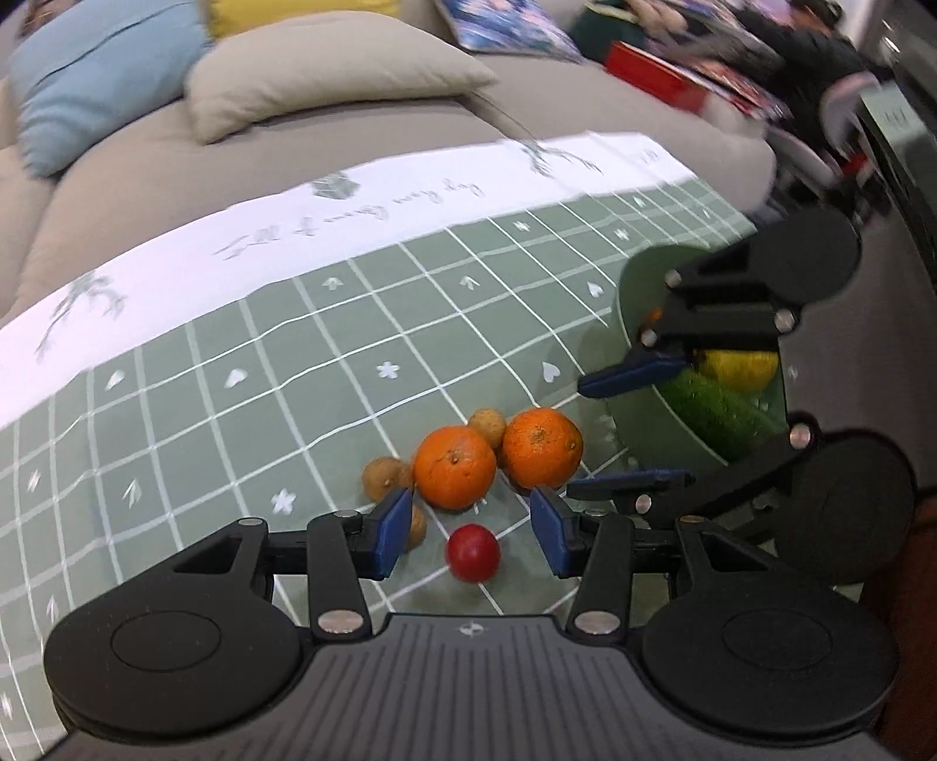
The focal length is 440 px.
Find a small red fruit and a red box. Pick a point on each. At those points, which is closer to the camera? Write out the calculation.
Small red fruit: pixel (473, 551), depth ≈ 20.0 cm
Red box: pixel (652, 75), depth ≈ 76.9 cm
Comparison: 20.0 < 76.9
Closer to the camera: small red fruit
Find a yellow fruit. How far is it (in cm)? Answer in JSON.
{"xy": [739, 371], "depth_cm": 26.2}
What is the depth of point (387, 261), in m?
0.337
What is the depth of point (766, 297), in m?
0.128
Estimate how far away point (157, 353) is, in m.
0.259
